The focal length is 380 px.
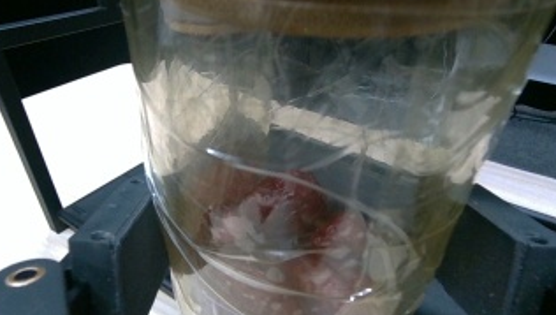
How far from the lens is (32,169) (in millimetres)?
232

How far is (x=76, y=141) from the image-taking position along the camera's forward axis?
0.36m

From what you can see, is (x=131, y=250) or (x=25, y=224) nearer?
(x=131, y=250)

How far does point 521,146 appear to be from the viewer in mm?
1473

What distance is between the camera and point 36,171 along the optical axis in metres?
0.23

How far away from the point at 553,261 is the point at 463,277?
0.02 metres

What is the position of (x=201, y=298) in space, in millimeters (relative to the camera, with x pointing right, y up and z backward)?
(-16, -29, -76)

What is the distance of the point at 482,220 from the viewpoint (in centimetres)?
7.7

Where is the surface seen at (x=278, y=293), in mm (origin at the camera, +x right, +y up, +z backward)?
(0, -24, -68)

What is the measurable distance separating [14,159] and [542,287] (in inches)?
15.37

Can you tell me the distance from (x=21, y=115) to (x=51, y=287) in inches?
7.91

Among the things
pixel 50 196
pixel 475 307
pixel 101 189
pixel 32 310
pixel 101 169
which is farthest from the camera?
pixel 101 169

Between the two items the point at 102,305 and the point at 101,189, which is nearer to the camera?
the point at 102,305

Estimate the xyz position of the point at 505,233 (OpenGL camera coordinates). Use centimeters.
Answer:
(4.2, -1.4, -7.1)

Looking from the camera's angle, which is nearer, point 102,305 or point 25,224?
point 102,305

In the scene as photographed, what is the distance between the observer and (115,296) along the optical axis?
6.7 cm

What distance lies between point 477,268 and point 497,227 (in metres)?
0.01

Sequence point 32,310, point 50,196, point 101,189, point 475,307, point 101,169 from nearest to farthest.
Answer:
point 32,310, point 475,307, point 50,196, point 101,189, point 101,169

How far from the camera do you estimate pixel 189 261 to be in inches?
2.89

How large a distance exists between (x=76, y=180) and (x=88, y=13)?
142 mm

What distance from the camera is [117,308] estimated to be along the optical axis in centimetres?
6.7

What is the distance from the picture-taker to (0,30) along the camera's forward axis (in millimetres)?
197

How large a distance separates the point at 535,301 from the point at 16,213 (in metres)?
0.32
